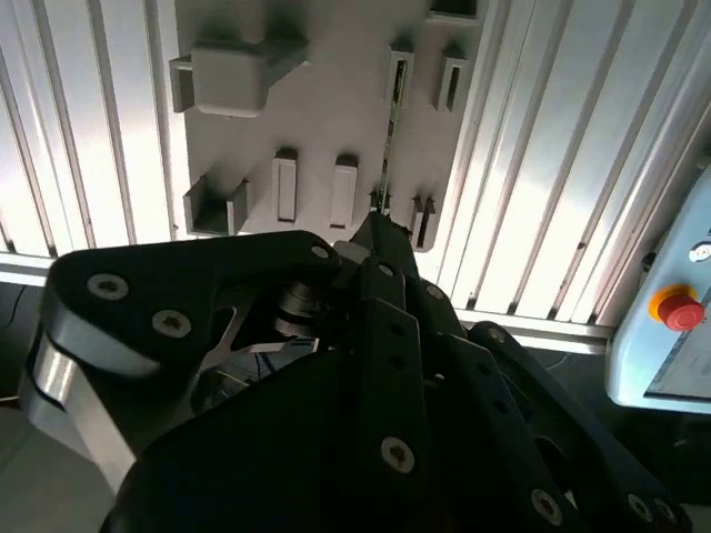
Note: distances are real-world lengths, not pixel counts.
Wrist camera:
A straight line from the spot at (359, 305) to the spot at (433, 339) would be 2.2 cm long.
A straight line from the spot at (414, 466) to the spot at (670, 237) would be 36.1 cm long.
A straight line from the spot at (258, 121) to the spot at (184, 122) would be 5.7 cm long.
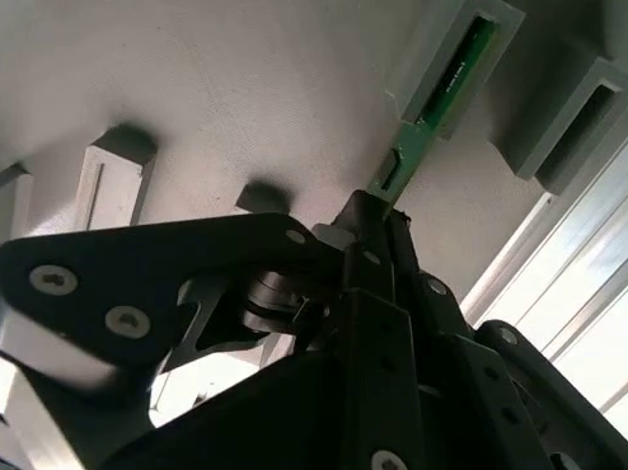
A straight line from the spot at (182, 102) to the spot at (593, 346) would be 18.2 cm long.
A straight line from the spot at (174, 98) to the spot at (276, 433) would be 11.6 cm long.
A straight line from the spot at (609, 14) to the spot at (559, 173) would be 4.6 cm long.
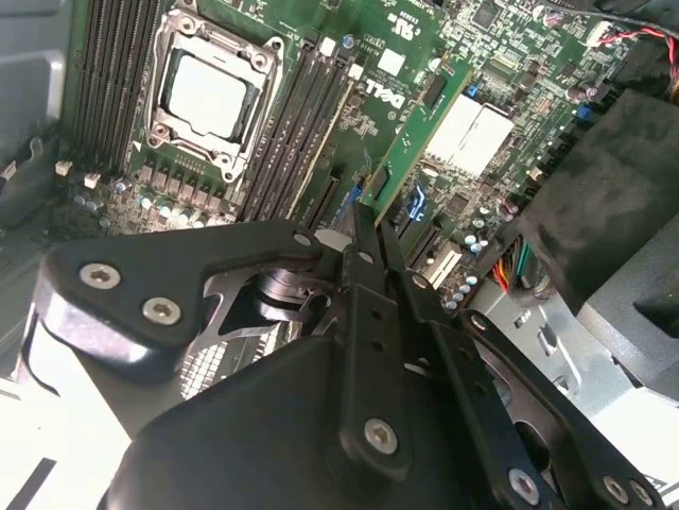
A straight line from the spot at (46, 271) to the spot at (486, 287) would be 30.2 cm long.
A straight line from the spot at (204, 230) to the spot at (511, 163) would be 24.0 cm long.
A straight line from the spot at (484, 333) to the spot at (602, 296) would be 10.5 cm long.
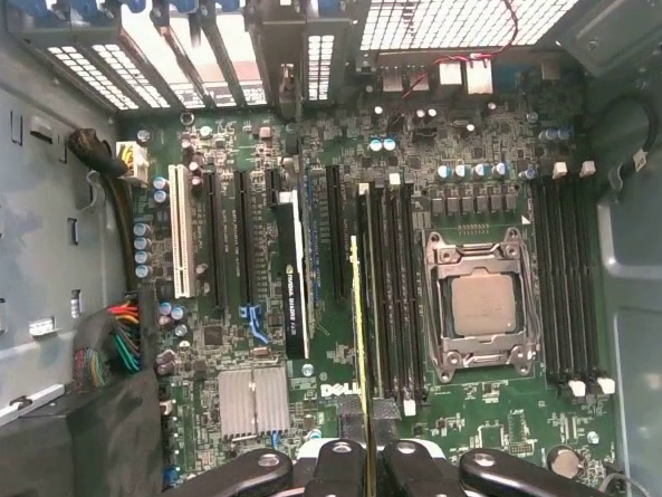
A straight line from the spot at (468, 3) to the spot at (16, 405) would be 27.9 cm long.
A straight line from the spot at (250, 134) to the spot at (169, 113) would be 5.6 cm long.
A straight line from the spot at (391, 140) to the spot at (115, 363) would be 22.0 cm long.
